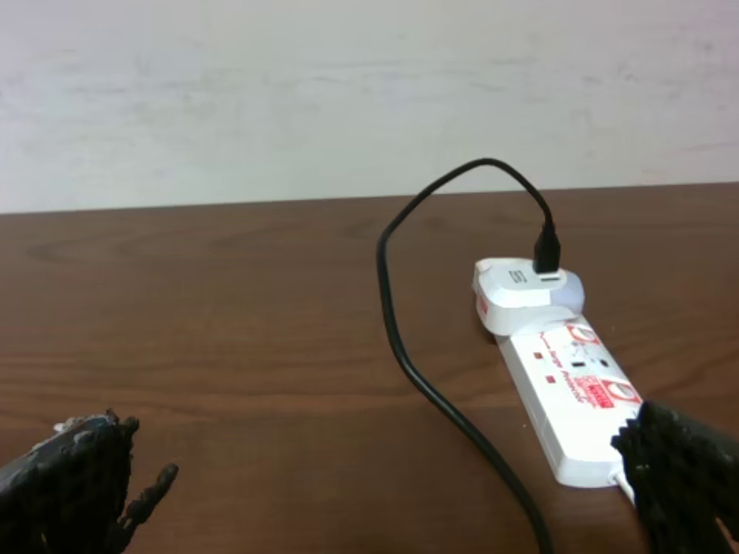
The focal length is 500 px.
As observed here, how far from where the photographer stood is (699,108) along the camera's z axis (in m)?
0.585

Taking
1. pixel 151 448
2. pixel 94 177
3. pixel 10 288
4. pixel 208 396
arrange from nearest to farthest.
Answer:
pixel 151 448 < pixel 208 396 < pixel 10 288 < pixel 94 177

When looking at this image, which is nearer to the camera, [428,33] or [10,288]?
[10,288]

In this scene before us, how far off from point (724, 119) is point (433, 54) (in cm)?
36.3

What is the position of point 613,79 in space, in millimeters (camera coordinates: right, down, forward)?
(276, -224, 562)

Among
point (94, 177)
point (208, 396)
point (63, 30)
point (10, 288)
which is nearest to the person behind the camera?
point (208, 396)

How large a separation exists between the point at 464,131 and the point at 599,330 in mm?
297

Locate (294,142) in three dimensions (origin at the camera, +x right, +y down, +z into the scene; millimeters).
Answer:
(-87, -157, 580)

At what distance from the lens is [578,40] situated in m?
0.539

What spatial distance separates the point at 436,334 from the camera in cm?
38.9

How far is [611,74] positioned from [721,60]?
0.123 metres

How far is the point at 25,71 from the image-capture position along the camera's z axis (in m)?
0.520

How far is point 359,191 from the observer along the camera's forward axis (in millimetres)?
619

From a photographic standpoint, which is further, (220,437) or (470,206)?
(470,206)

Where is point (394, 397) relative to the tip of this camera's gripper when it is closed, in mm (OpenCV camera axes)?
(18, 46, 239)

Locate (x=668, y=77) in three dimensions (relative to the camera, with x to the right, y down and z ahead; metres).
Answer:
(0.340, -0.226, 0.564)

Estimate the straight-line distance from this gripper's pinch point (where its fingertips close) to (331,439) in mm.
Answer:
221

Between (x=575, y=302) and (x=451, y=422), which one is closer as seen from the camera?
(x=451, y=422)

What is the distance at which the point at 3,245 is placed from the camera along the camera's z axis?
537 mm

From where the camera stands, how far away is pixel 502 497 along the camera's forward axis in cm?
26.8

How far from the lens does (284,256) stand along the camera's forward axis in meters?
0.502

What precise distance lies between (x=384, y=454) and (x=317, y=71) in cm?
41.6

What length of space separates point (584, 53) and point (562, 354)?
385mm

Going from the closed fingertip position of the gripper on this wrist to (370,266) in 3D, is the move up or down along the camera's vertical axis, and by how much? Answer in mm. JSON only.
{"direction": "up", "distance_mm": 44}

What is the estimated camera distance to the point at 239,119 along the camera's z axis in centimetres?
56.2

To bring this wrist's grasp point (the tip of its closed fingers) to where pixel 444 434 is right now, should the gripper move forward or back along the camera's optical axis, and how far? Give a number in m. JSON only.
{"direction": "forward", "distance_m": 0.211}

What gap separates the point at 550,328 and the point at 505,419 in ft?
0.244
